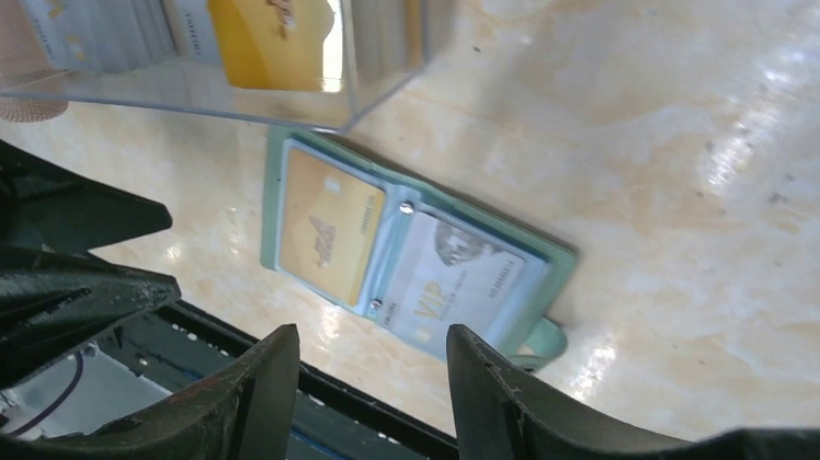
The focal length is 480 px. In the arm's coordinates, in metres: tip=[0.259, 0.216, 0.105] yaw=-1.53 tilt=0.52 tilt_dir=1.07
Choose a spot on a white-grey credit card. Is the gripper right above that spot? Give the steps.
White-grey credit card: pixel (457, 271)
Spot straight below the gripper: (459, 214)
Error right in the picture ≈ 0.003 m
Error up in the picture ≈ -0.029 m
Picture right, in the arm's axes = (cos(yaw), sin(yaw)) = (cos(-1.53), sin(-1.53)) = (0.041, -0.999)
Picture up, in the arm's axes = (-sin(yaw), cos(yaw)) = (0.999, 0.041)
Move = error right * picture right + error up * picture up = 0.003 * (0.041, -0.999) + (-0.029) * (0.999, 0.041) = (-0.029, -0.004) m
New position = tip + move = (0.259, 0.216) + (-0.029, -0.004) = (0.230, 0.212) m
Distance to move = sqrt((-0.029)^2 + (-0.004)^2) = 0.029 m
Lined up (within 0.02 m)? 0.029 >= 0.02, so no
